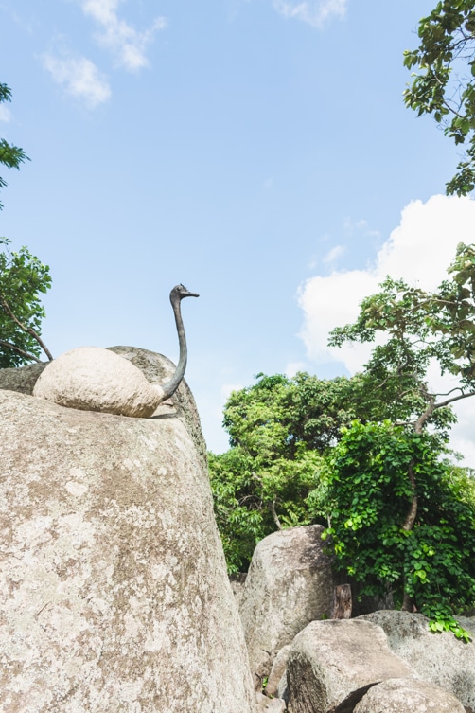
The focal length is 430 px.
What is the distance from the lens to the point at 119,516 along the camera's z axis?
115 inches

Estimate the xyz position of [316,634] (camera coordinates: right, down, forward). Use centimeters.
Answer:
(110, 386, 598)

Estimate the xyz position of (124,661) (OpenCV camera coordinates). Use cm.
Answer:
(-65, 176, 249)

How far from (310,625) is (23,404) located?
5368 millimetres

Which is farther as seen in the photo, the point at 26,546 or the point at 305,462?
the point at 305,462

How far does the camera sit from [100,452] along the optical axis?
3201 millimetres

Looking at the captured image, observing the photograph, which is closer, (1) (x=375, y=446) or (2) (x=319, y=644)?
(2) (x=319, y=644)

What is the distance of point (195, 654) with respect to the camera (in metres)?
2.85

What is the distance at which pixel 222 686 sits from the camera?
297 cm

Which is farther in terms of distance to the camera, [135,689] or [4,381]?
[4,381]

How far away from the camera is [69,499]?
9.24 ft

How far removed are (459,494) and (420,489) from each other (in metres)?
0.72

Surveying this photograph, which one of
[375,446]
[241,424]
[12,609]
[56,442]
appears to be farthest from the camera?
[241,424]

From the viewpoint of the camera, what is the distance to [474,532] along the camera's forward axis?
7440mm

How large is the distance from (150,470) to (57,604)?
1.12m

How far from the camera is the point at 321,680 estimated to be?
538 centimetres

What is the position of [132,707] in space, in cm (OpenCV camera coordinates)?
(-59, 197, 242)

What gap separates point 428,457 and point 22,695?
24.3ft

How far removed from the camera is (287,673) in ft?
20.5

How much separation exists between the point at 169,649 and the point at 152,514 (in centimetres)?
82

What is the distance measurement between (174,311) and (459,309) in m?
4.31

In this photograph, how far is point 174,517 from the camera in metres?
3.24

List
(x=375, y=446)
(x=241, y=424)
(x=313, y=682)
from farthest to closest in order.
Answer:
(x=241, y=424) > (x=375, y=446) > (x=313, y=682)
